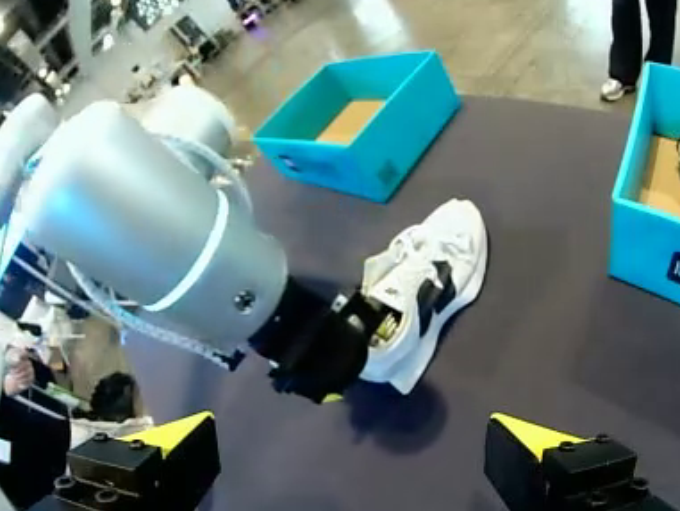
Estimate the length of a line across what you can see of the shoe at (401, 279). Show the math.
Real span ≈ 13.2 cm
Edges: (369, 257), (452, 316)
Span in pixels = √((452 − 369)² + (316 − 257)²) = 102 px
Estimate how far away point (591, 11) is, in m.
1.927
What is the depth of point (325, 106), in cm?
91.2
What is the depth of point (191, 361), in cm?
73.6
